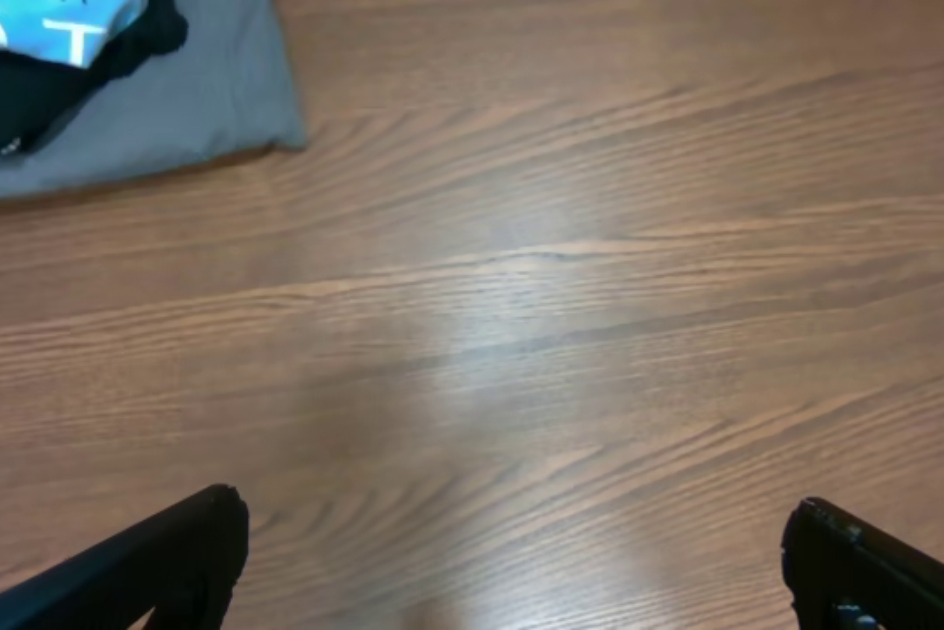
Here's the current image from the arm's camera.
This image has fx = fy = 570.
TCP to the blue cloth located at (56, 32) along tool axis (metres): 0.281
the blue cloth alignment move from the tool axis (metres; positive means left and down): (0.259, -0.076)
